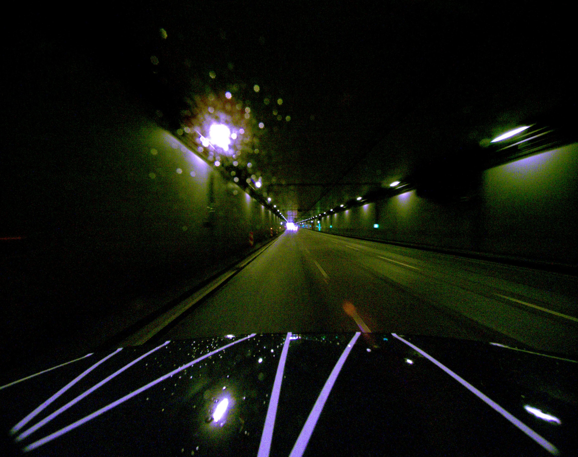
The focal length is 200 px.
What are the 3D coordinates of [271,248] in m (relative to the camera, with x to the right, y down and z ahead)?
(-1.49, 1.46, 16.44)

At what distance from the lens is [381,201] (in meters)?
20.6

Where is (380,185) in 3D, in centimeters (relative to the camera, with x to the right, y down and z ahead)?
(762, -377, 1708)

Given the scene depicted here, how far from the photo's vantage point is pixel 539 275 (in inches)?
250

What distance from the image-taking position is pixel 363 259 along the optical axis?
10.1 metres

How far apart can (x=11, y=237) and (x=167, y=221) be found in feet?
10.3

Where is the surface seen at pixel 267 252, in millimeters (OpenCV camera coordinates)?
(-1614, 1505, 14151)

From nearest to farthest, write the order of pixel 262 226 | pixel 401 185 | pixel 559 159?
pixel 559 159 < pixel 401 185 < pixel 262 226

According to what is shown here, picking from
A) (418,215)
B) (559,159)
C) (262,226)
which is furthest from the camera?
(262,226)

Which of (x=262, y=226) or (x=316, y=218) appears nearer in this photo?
(x=262, y=226)

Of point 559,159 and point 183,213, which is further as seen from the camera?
point 559,159

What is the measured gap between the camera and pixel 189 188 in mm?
6817

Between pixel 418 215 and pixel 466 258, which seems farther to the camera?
pixel 418 215

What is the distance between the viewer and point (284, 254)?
1307 centimetres

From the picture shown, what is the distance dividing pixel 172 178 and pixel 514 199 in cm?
1275

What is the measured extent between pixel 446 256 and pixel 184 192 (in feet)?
39.6

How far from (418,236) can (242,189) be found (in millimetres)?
12953

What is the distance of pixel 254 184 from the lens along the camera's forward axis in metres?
16.1

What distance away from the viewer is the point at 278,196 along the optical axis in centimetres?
2329

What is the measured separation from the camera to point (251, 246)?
1558 cm

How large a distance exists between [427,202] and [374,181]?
3.81 m

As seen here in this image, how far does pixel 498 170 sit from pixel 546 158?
65.7 inches

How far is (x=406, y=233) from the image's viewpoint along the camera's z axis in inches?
630
